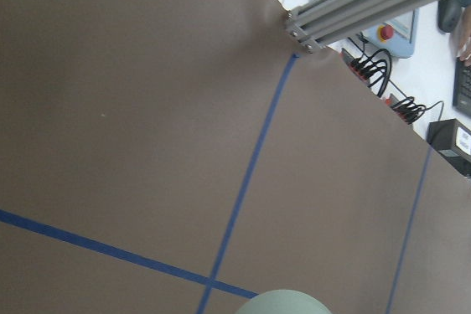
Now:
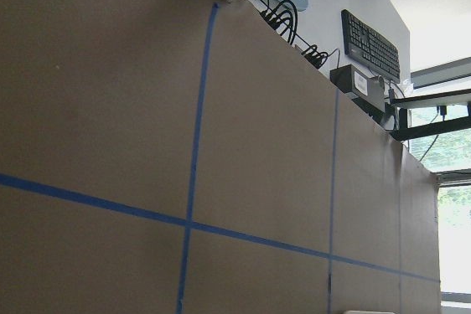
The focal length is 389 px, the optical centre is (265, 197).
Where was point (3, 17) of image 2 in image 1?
[57, 62]
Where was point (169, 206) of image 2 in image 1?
[195, 262]
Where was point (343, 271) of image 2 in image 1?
out of view
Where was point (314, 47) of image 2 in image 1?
[411, 98]
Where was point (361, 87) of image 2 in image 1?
[464, 145]
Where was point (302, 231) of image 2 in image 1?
[351, 304]
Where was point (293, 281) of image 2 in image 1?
out of view
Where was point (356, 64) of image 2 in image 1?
[464, 117]
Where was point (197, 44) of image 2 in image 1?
[262, 94]
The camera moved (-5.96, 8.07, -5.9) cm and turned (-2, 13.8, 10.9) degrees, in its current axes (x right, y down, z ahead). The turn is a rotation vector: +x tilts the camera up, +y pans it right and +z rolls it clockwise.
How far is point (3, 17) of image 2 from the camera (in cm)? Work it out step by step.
Same point in image 1: (57, 62)
Lens distortion: small
With the camera's turn undone = (57, 62) rotated by (2, -13.8, -10.9) degrees = (-118, 79)
Shift in x = -118 − 3 = -121 px
Pixels from centre = -118 − 265 = -383 px
Depth = (focal length × move right − pixels from centre × move ahead) ÷ shift = (389 × (-5.96) − (-383) × (-5.9)) ÷ (-121) = (-2318.44 − 2259.7) ÷ (-121) = -4578.14 ÷ (-121) = 37.8 cm
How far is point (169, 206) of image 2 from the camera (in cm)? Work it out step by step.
Same point in image 1: (195, 262)
Lens distortion: small
With the camera's turn undone = (195, 262) rotated by (2, -13.8, -10.9) degrees = (107, 274)
Shift in y = 274 − 206 = 68 px
Pixels from centre = 274 − 197 = 77 px
Depth = (focal length × move down − pixels from centre × move ahead) ÷ shift = (389 × 8.07 − 77 × (-5.9)) ÷ 68 = (3139.23 − (-454.3)) ÷ 68 = 3593.53 ÷ 68 = 52.8 cm
